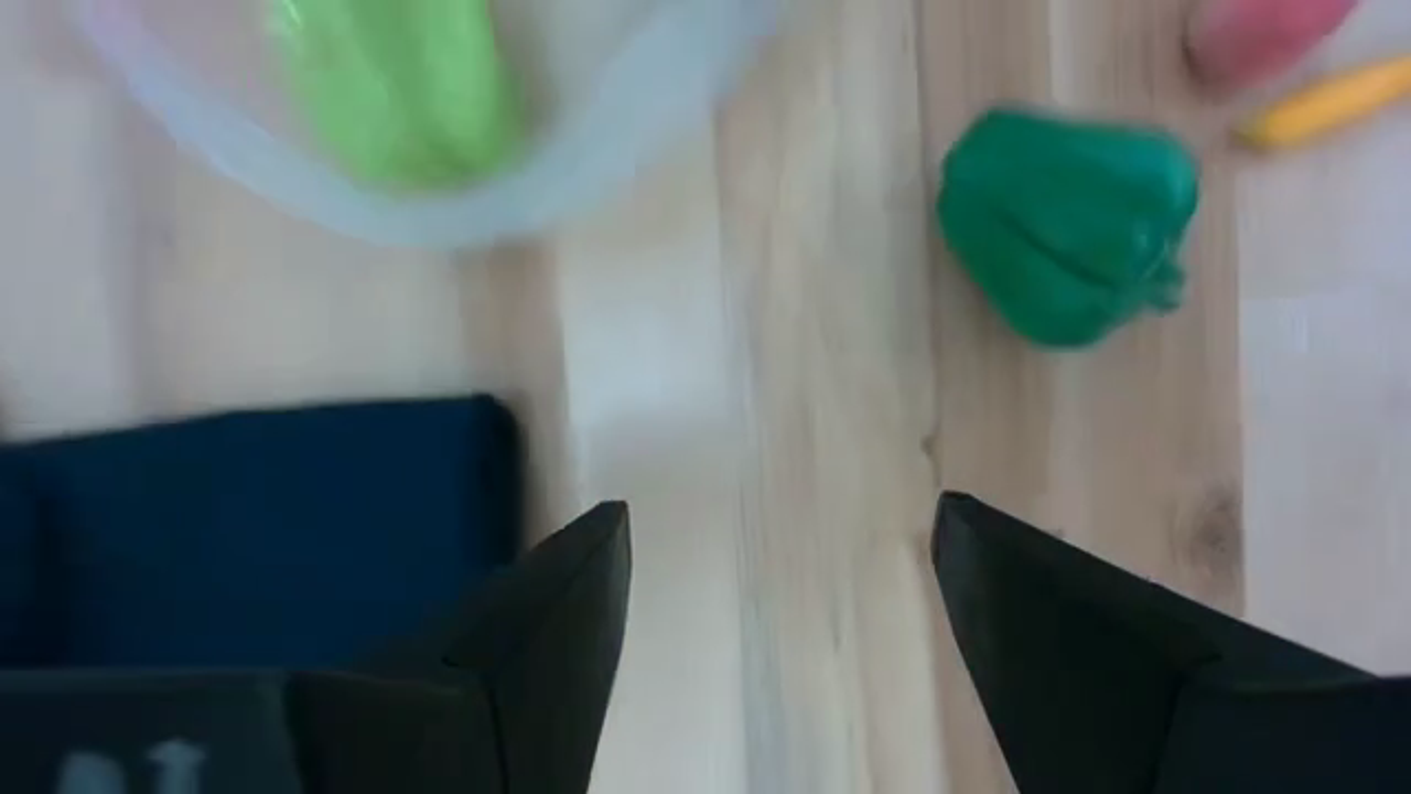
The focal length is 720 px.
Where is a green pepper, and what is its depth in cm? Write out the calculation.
Pixel: (1070, 221)
Endpoints: (1046, 346), (1079, 119)
Size in the image = sqrt((1079 - 1046)^2 + (346 - 119)^2) = 229 px
Physical size ≈ 4.9 cm
Distance = focal length * physical size / size in the image = 720 * 4.9 / 229 = 15.4 cm
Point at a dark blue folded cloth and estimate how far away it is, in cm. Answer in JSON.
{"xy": [265, 530], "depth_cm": 18.4}
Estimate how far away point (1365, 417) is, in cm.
17.7
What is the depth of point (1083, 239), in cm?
14.3
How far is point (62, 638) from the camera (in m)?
0.190
